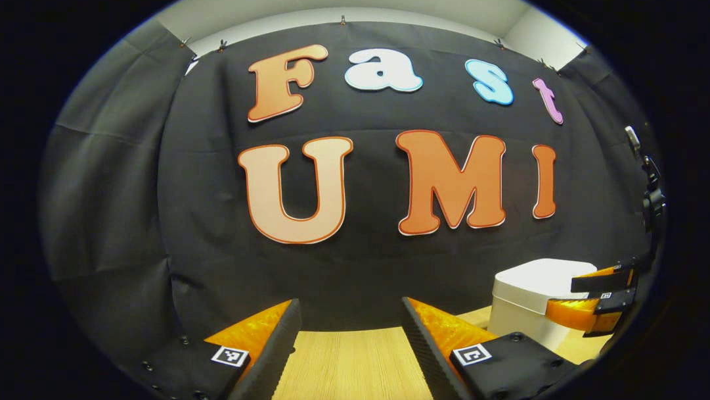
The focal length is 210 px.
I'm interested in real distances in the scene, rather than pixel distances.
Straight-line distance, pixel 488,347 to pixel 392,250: 0.52 meters.
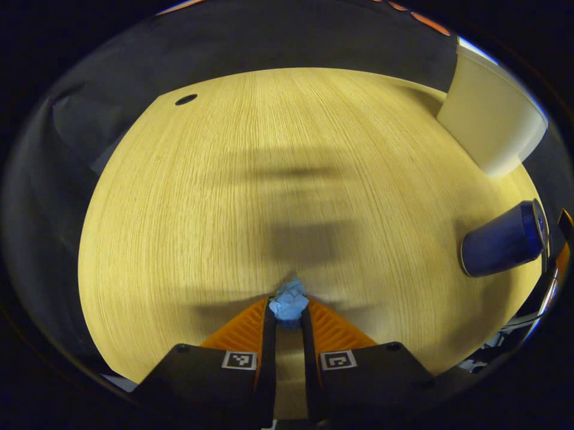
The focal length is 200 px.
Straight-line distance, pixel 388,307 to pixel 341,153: 0.19 meters.
